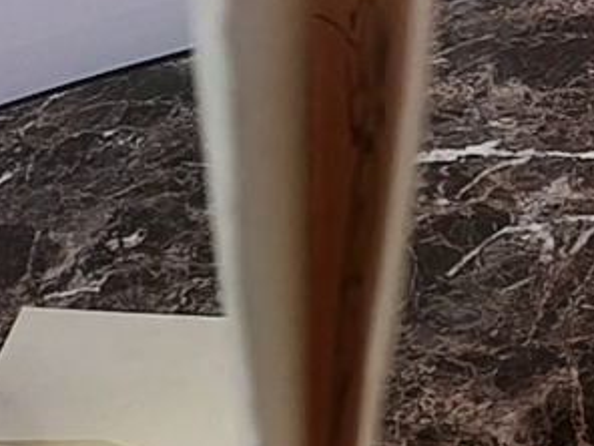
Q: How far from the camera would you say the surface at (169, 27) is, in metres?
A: 0.531
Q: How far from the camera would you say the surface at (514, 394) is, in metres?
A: 0.287
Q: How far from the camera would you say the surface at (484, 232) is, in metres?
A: 0.342
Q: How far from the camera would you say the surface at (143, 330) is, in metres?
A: 0.368
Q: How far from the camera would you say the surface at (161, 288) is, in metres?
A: 0.385
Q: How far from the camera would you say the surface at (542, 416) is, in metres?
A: 0.277
